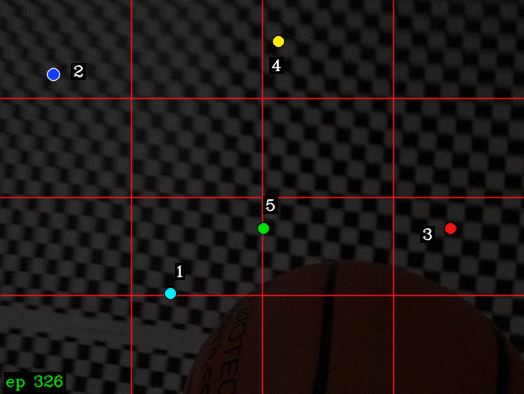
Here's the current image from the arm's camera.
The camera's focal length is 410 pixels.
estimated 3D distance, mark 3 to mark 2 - 18.8 cm
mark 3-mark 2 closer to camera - mark 3
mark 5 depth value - 17.2 cm
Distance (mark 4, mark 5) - 8.1 cm
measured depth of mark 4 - 18.3 cm
